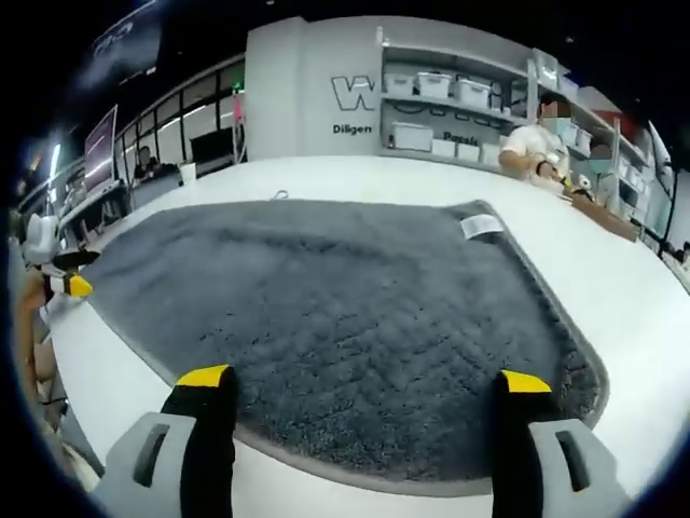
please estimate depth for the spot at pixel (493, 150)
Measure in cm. Depth: 186.0 centimeters.
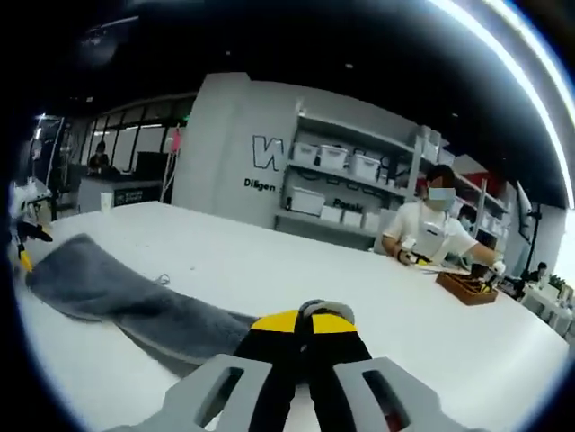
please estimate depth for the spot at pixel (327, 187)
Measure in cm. Depth: 261.4 centimeters.
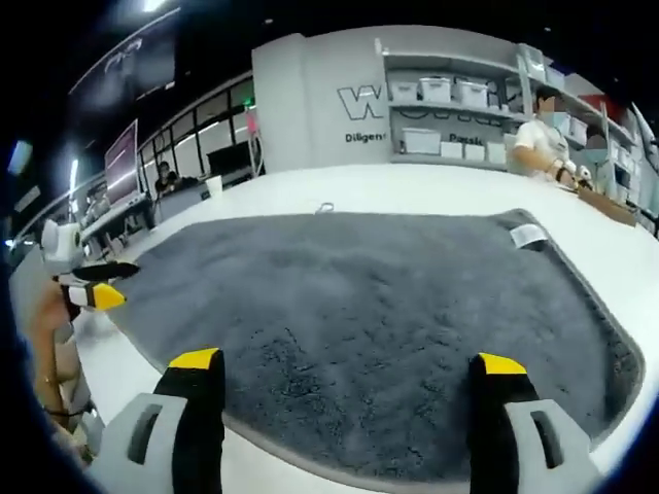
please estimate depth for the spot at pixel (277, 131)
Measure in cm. Depth: 195.1 centimeters.
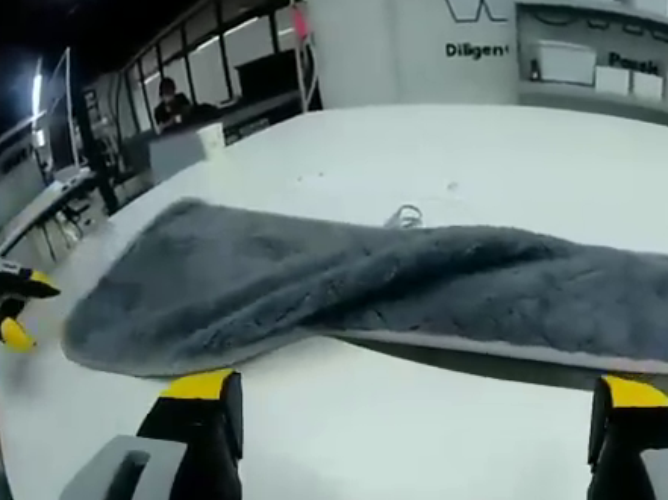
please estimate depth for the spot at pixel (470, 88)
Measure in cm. Depth: 210.8 centimeters.
